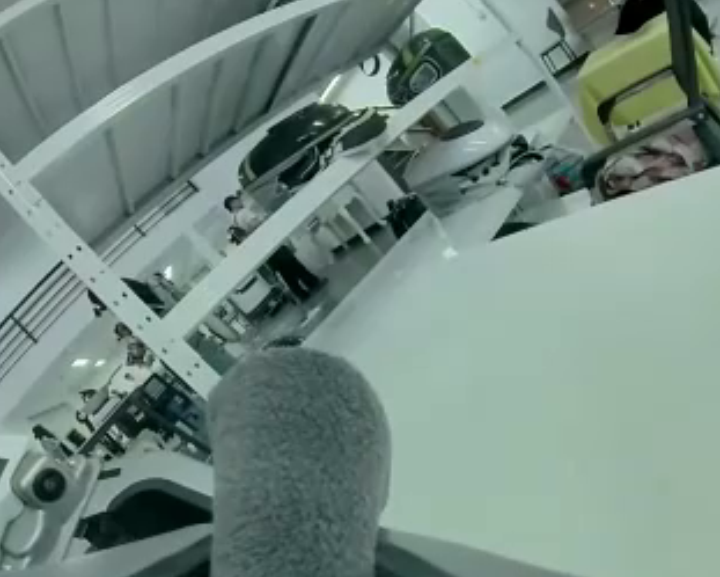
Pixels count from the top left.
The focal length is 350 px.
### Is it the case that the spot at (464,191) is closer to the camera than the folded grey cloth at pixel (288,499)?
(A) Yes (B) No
(B)

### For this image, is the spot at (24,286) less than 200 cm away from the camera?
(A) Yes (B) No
(B)

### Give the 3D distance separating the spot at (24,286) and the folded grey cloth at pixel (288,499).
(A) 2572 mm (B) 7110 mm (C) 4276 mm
(B)

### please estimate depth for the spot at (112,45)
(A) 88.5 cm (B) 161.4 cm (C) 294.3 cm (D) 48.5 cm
(A)

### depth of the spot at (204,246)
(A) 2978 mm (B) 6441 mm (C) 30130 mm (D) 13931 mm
(B)

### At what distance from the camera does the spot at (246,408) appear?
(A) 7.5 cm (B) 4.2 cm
(A)

